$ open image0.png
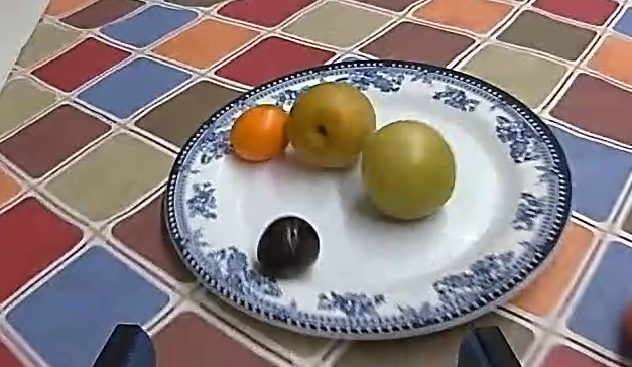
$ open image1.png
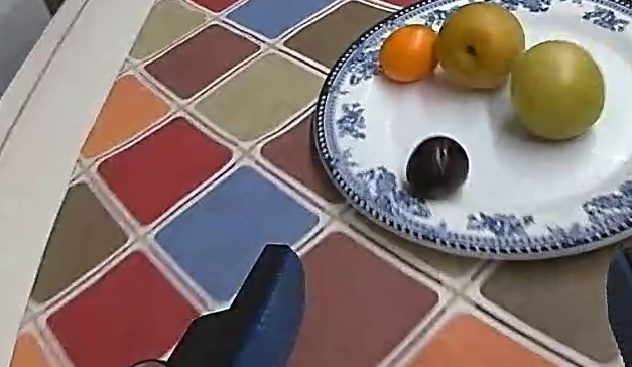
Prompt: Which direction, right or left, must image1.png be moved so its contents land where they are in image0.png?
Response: left

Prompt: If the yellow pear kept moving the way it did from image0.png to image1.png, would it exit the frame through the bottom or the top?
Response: the top

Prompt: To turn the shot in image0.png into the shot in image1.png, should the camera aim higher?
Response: no

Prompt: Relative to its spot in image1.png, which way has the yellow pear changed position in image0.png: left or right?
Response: left

